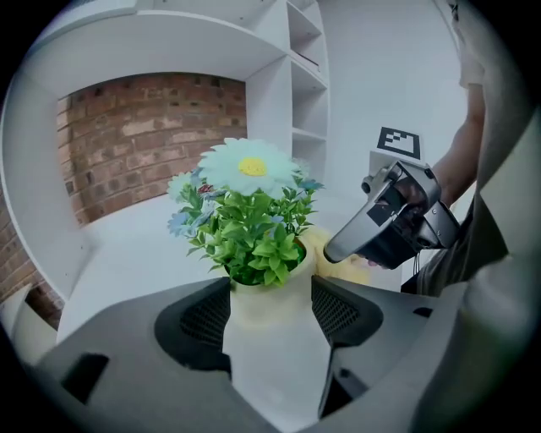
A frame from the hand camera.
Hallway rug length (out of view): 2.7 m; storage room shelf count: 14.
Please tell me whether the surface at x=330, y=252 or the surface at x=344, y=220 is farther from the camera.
the surface at x=344, y=220

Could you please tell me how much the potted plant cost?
I'm sorry, but the photo doesn't show its price.

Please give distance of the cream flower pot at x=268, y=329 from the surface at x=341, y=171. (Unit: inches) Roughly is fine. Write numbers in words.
twenty-five inches

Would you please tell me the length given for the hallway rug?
It is 2.7 m.

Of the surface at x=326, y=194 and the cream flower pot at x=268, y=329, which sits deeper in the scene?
the surface at x=326, y=194

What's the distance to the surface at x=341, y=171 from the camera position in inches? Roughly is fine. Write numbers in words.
twenty-one inches

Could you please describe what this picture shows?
A gripper's jaws are around a pale pot of flowers on a white surface, with another handheld gripper and a person to the right and white shelving and brickwork behind.

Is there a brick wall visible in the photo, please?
Yes, there is a brick wall in view.

